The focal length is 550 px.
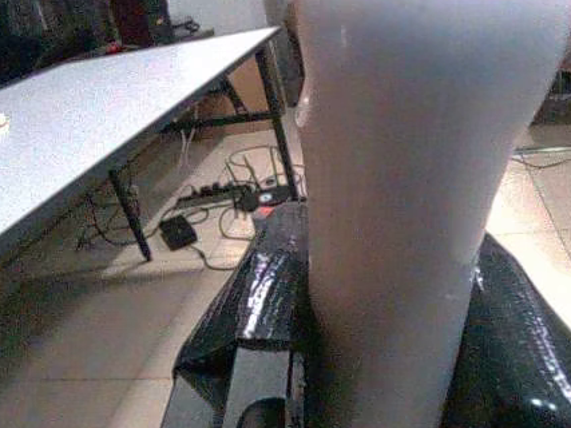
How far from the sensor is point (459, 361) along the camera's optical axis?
66 millimetres

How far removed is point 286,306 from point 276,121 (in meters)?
1.317

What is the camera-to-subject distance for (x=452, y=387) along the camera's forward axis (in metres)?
0.069

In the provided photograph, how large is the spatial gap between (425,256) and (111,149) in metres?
0.673

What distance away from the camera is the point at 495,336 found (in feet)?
0.204

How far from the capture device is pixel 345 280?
60 mm

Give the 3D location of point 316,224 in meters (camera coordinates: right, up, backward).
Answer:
(0.003, -0.001, -0.060)

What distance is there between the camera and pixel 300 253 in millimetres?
69

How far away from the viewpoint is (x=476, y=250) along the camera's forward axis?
58mm

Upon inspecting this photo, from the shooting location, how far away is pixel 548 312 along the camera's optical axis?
0.065 metres

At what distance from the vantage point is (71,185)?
0.612 meters

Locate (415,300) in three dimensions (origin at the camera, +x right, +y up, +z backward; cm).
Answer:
(1.4, -0.9, -5.8)

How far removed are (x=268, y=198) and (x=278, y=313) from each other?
1768mm

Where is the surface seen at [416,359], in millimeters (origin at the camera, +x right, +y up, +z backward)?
(15, -17, -63)

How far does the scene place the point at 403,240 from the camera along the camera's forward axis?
0.054m

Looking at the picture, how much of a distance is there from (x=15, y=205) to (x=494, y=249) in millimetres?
589

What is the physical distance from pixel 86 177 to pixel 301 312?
2.030 feet

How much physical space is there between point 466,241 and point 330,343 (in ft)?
0.071
